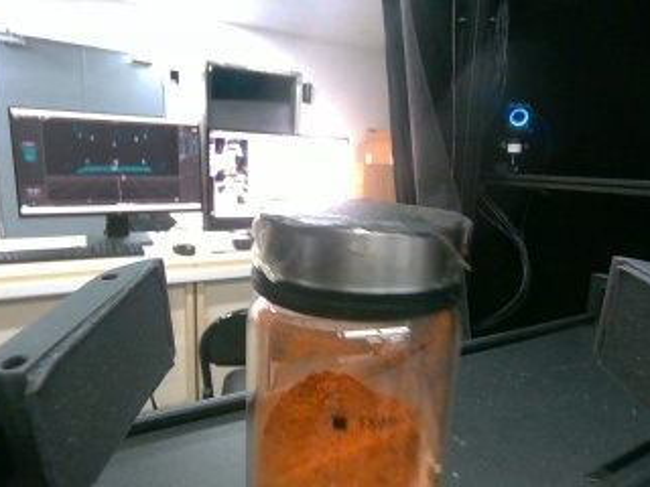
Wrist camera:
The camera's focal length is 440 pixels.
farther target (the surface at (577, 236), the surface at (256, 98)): The surface at (256, 98).
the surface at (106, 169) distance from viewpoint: 1.6 metres.
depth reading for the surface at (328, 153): 1.9 metres.
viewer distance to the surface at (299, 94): 3.6 metres.
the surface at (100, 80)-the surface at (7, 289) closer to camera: The surface at (7, 289).
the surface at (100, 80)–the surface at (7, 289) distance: 2.3 metres.
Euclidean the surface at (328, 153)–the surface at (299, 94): 1.9 metres.
